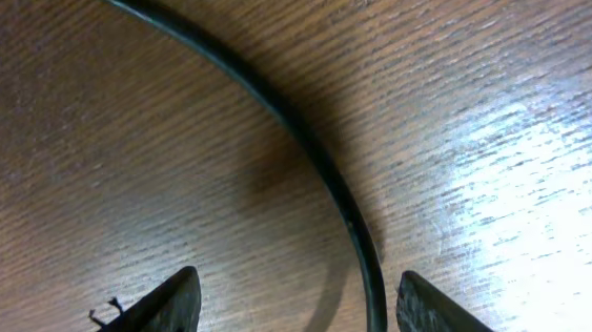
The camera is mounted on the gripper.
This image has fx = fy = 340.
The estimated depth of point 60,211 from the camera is 0.119 meters.
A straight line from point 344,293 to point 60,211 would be 0.102 meters long.
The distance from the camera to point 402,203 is 0.102 meters.
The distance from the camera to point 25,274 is 0.132 meters.
